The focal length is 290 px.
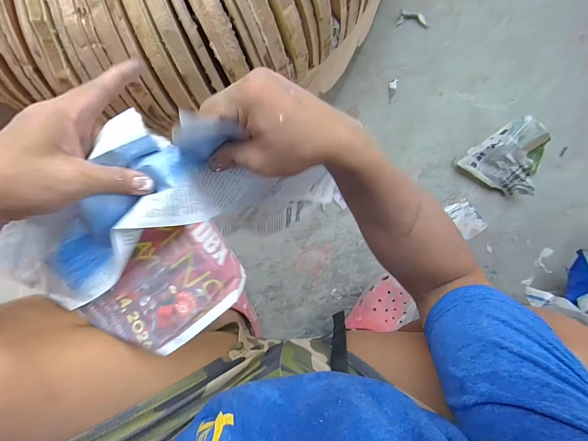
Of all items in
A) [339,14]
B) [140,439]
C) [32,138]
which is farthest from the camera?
[339,14]

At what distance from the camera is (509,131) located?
569 millimetres

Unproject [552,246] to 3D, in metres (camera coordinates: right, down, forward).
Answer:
(0.564, 0.057, 0.638)

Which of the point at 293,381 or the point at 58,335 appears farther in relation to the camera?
the point at 293,381

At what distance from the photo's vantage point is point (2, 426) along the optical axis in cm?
21.7

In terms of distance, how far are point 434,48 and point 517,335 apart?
0.582 metres

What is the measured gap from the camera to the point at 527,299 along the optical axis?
57.8 centimetres

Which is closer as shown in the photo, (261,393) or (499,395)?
(499,395)

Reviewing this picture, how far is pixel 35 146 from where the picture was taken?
195 millimetres

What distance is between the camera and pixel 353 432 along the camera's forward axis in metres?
0.224

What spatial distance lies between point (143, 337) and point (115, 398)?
7.1 centimetres

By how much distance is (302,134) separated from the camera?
0.679ft

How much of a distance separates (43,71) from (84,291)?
25.5 cm

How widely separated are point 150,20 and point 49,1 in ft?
0.327

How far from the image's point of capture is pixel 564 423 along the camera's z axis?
180mm

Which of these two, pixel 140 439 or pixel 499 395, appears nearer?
pixel 499 395

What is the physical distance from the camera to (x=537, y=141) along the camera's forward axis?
57.1 cm

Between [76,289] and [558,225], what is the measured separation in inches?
33.57

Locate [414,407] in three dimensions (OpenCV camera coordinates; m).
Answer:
(0.104, 0.163, 0.253)

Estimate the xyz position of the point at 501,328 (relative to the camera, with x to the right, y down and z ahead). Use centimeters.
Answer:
(16.8, 8.8, 23.7)

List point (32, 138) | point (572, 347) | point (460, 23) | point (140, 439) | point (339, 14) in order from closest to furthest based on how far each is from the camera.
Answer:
point (32, 138) → point (572, 347) → point (140, 439) → point (339, 14) → point (460, 23)

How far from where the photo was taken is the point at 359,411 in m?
0.242

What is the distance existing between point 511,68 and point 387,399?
0.669 meters
